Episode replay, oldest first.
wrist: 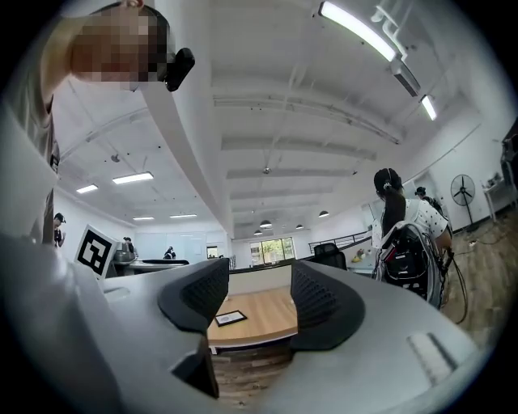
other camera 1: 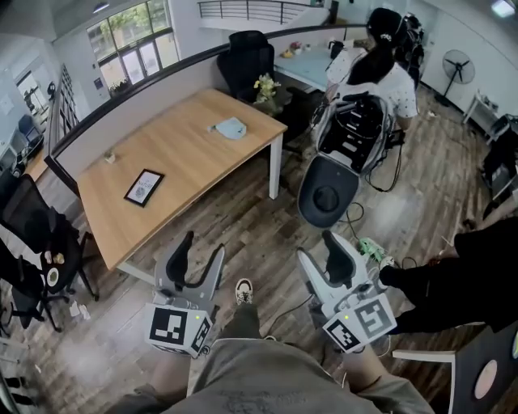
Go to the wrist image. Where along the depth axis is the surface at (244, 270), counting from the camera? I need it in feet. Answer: The camera is separated from the surface at (244, 270) by 4.4 feet.
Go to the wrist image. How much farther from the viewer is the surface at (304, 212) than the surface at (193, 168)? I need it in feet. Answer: The depth gap between the surface at (193, 168) and the farther surface at (304, 212) is 20.8 feet.
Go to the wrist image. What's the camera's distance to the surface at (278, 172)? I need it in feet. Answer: The scene depth at the surface at (278, 172) is 14.4 feet.
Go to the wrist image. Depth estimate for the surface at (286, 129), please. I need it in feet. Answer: From the lens, the surface at (286, 129) is about 8.5 feet away.
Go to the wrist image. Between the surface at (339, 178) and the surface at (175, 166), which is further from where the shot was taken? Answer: Of the surface at (175, 166) and the surface at (339, 178), the one farther from the camera is the surface at (339, 178).
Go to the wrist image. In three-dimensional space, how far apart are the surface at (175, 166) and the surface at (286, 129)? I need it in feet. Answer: Straight-line distance, the surface at (175, 166) to the surface at (286, 129): 10.6 feet.
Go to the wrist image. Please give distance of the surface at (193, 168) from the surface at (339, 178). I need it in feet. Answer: The surface at (193, 168) and the surface at (339, 178) are 20.3 feet apart.
